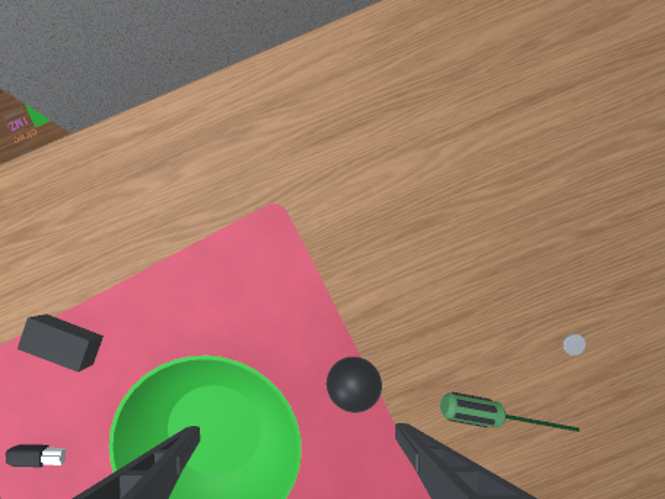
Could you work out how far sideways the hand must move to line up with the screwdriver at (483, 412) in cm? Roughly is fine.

right 15 cm

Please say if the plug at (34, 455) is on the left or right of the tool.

left

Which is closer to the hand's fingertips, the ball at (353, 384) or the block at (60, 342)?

the ball

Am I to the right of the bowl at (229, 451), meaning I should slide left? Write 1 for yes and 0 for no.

1

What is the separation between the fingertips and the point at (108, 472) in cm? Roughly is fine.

25 cm

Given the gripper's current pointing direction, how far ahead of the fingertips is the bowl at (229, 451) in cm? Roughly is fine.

16 cm

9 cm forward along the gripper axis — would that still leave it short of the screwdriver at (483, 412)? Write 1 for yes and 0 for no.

1

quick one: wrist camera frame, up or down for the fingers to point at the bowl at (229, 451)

down

